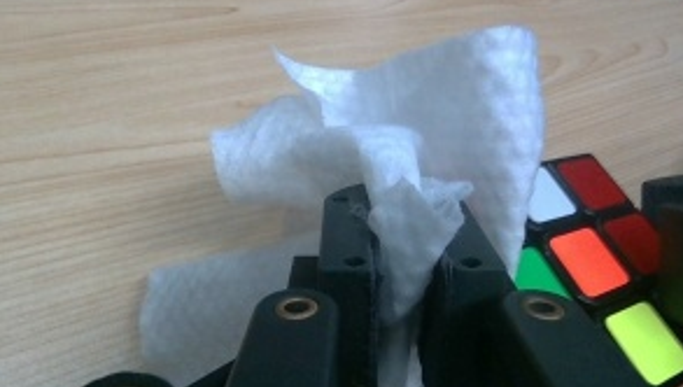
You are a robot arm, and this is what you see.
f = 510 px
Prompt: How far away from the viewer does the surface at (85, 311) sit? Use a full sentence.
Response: The camera sees the surface at (85, 311) at a depth of 12.7 centimetres.

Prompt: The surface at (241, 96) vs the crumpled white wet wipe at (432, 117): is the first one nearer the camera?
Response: no

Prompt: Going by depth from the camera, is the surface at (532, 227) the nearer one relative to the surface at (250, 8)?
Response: yes

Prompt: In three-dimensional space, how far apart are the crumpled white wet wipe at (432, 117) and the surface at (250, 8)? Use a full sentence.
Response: A string stretched from the crumpled white wet wipe at (432, 117) to the surface at (250, 8) would measure 16.8 centimetres.

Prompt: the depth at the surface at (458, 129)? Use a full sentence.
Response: The distance from the camera to the surface at (458, 129) is 8.4 centimetres.

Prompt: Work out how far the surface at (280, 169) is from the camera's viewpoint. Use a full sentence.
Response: Along the camera's viewing axis, the surface at (280, 169) is 10.1 centimetres out.

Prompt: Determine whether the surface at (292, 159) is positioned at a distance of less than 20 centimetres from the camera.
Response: yes

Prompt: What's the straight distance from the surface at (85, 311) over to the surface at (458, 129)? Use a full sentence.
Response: The real-world distance between the surface at (85, 311) and the surface at (458, 129) is approximately 10.3 centimetres.

